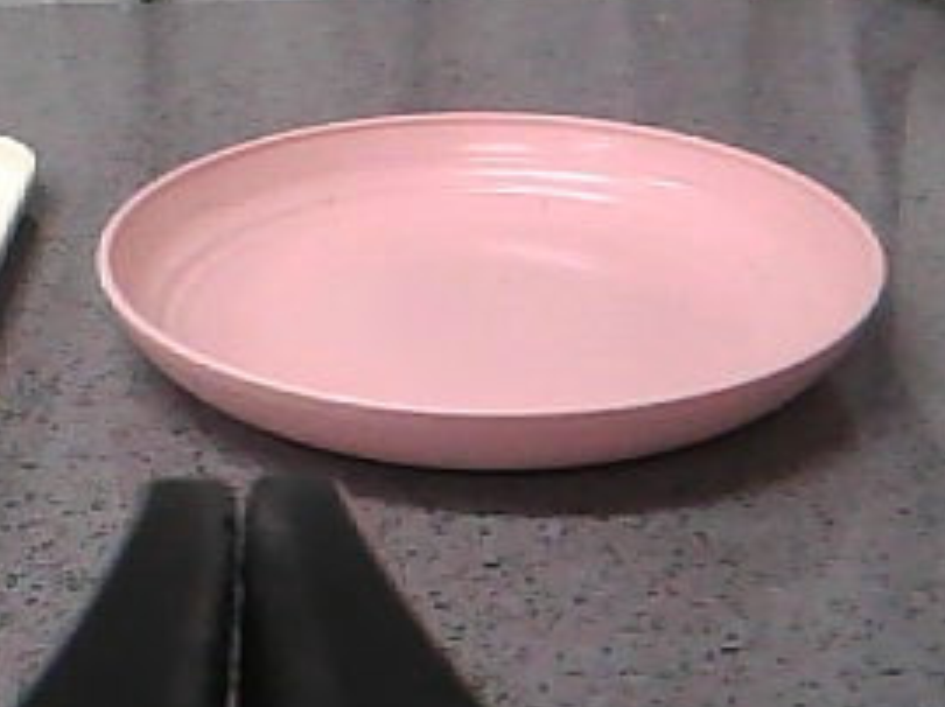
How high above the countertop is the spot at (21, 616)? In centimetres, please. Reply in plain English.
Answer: Its height is 0.0 centimetres.
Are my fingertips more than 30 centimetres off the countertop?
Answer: no
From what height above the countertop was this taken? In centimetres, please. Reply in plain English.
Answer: It's 20.2 centimetres up.
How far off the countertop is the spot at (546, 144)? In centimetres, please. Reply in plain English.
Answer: Its height is 2.3 centimetres.
